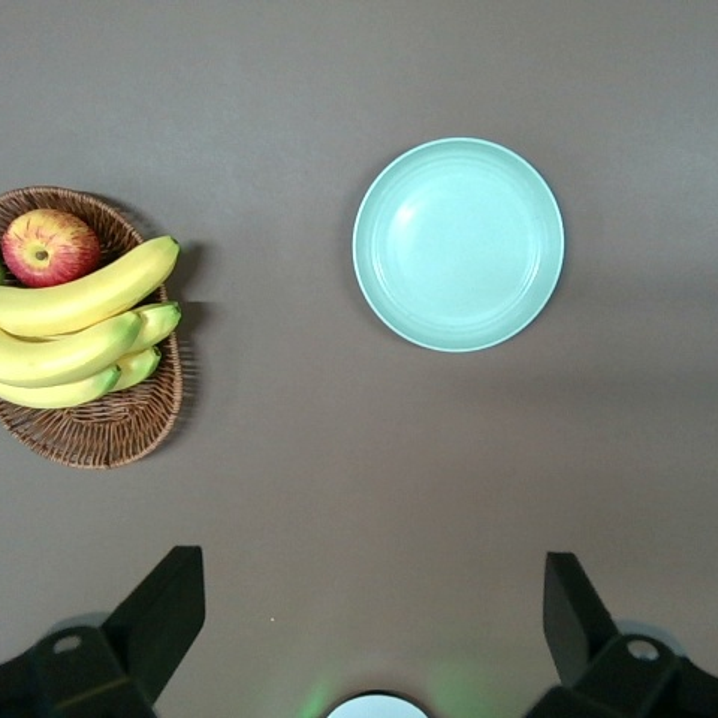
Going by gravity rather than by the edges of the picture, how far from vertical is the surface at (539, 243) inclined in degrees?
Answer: 64°
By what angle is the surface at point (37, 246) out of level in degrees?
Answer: 11°
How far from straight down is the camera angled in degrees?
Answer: 15°
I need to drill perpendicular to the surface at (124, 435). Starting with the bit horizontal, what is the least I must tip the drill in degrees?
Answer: 61°
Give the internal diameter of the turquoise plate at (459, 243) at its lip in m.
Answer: 0.19 m
